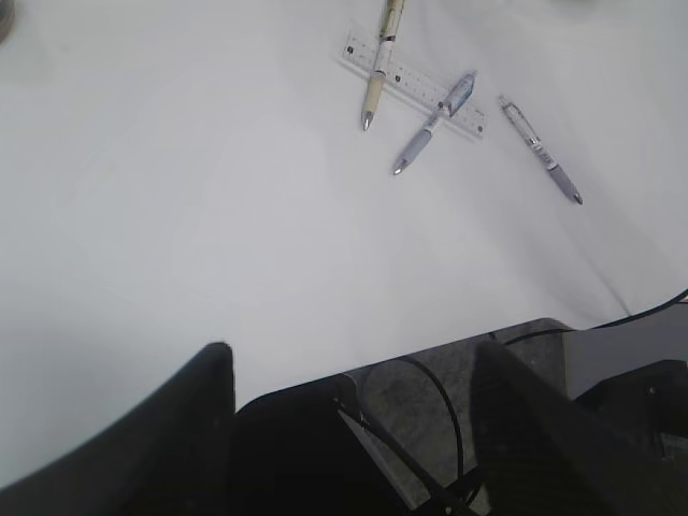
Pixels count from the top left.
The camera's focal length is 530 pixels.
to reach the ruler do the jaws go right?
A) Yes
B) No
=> A
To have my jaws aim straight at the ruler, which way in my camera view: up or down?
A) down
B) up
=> B
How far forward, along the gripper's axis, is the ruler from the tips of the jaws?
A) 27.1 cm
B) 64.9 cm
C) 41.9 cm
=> C
